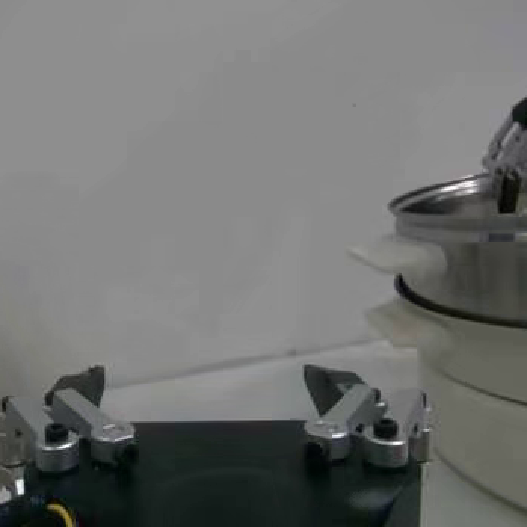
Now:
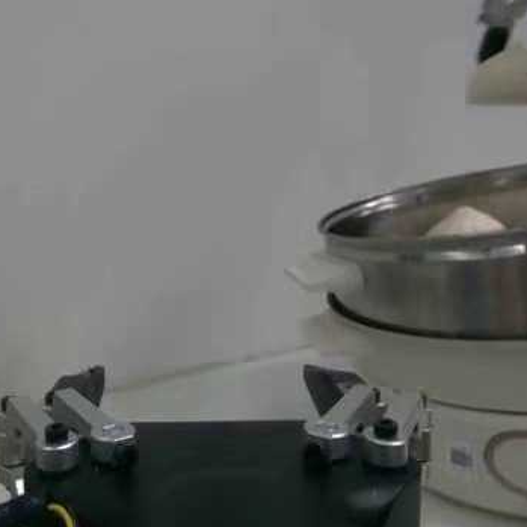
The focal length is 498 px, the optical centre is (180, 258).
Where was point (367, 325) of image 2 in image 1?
[447, 314]
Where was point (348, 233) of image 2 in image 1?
[424, 211]
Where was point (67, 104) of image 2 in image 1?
[117, 79]
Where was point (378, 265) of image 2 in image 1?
[462, 246]
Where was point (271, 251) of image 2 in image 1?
[323, 241]
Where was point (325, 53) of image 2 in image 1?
[393, 31]
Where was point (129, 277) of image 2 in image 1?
[172, 261]
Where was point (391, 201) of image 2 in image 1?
[472, 186]
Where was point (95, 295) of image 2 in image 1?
[137, 278]
